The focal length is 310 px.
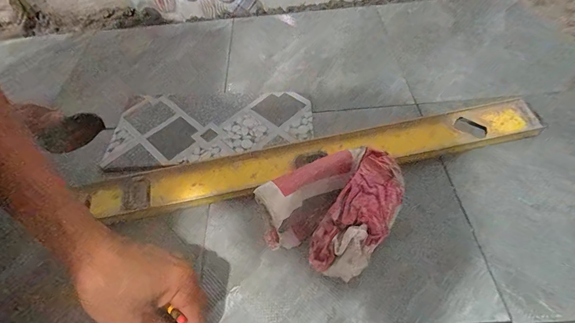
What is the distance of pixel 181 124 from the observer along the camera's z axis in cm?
46.5

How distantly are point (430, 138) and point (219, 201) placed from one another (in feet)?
0.92

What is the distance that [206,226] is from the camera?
1.190 ft

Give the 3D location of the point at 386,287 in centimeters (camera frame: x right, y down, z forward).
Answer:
(9.9, 12.6, 30.9)

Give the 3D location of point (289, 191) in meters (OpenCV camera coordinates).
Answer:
(0.002, 0.028, 0.288)

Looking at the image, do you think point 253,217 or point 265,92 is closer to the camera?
point 253,217

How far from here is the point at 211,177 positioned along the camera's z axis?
0.39 m

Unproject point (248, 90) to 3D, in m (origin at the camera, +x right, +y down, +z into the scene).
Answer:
(-0.065, -0.118, 0.512)

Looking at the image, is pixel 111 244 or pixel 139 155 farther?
pixel 139 155

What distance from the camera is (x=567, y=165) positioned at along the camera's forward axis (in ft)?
1.25

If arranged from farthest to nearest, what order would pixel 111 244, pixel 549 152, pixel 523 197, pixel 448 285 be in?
pixel 549 152 → pixel 523 197 → pixel 448 285 → pixel 111 244

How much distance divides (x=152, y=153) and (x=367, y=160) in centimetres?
29.8

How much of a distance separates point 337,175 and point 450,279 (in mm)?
153

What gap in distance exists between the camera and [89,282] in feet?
0.76

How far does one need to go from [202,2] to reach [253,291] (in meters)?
0.64

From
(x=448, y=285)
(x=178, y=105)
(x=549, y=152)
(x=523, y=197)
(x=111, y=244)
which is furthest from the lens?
(x=178, y=105)

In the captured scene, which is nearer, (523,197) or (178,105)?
(523,197)

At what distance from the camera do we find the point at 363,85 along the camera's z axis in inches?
19.66

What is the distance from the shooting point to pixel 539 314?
28.6 cm

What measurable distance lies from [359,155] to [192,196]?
0.20 m

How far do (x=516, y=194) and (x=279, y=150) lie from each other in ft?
0.94

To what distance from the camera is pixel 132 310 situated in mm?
234

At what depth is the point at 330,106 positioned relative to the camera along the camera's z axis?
18.49 inches
